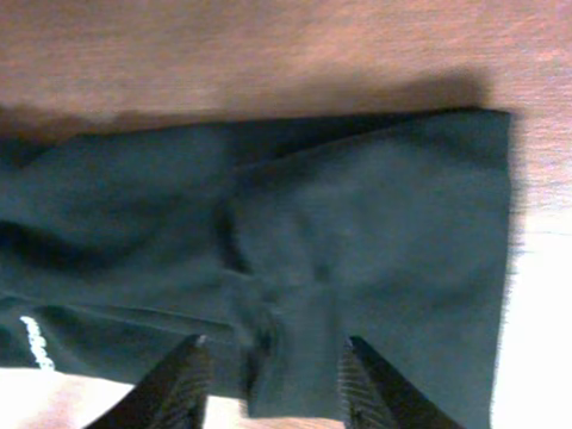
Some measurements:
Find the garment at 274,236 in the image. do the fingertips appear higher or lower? lower
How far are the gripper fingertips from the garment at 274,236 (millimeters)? about 98 mm
